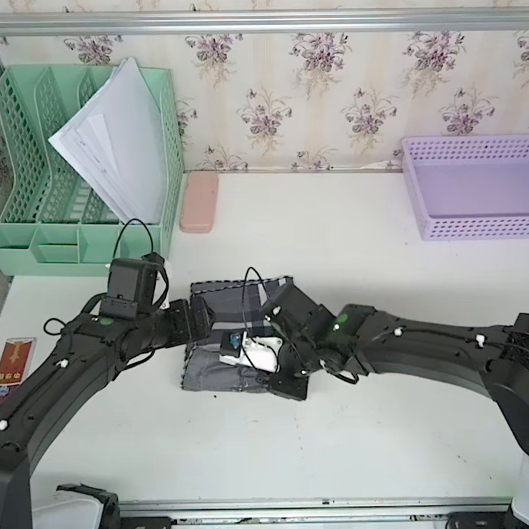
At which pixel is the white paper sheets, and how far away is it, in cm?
(116, 140), 96.6 cm
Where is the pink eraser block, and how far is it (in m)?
(199, 198), 1.191 m
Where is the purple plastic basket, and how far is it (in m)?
(510, 184), 1.198 m
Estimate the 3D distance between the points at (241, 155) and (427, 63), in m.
0.461
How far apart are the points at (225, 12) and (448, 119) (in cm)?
55.2
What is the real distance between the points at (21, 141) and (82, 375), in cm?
72.5
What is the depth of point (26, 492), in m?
0.434
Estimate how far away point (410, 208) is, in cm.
116.3
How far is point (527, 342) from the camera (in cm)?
52.5
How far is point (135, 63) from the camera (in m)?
1.034
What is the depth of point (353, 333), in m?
0.638
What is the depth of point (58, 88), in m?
1.086
